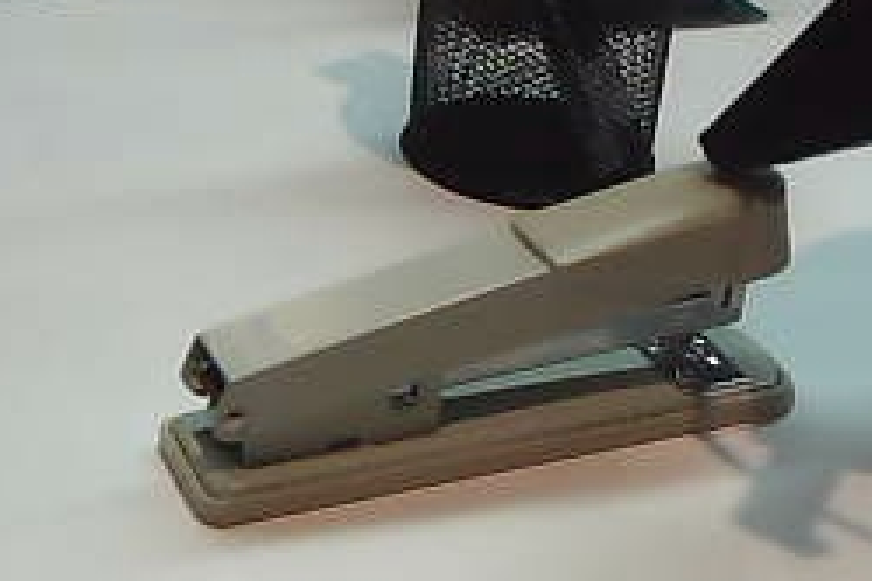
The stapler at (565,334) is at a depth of 36.6 centimetres.
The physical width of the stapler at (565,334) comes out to 5.2 centimetres.
